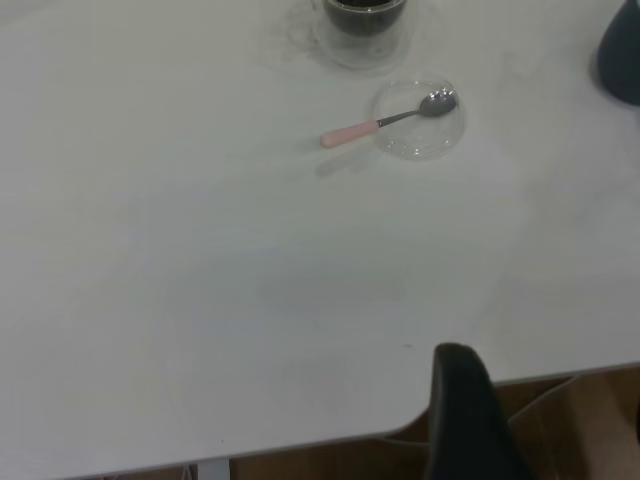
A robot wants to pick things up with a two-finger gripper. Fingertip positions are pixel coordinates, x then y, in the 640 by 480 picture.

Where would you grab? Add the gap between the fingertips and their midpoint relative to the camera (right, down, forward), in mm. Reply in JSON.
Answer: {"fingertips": [[330, 124], [374, 164]], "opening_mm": 57, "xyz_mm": [22, -90, 534]}

